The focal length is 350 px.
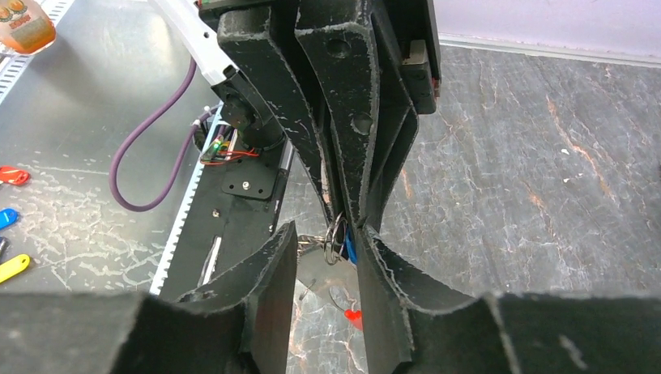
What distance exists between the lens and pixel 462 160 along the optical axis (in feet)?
1.608

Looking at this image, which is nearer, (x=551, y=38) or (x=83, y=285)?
(x=83, y=285)

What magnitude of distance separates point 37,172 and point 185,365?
0.593m

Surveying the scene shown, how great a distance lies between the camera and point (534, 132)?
20.06 inches

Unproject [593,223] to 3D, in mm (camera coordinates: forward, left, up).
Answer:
(447, -338, -47)

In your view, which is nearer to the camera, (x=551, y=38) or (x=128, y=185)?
(x=128, y=185)

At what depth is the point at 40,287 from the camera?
0.415 m

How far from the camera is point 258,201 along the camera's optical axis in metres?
0.462

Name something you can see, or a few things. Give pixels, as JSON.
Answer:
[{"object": "blue tag", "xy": [349, 252]}]

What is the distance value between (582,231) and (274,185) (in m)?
0.402

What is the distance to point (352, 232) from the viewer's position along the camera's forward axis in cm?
16.4

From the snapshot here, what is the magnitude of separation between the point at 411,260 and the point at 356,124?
33.2 cm

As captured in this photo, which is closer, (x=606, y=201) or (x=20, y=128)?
(x=606, y=201)

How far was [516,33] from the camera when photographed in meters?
0.637

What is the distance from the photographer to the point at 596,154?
0.492 meters

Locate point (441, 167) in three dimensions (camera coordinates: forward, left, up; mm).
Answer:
(485, -153, 26)

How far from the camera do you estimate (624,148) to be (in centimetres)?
49.6

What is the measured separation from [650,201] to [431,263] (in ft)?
1.019
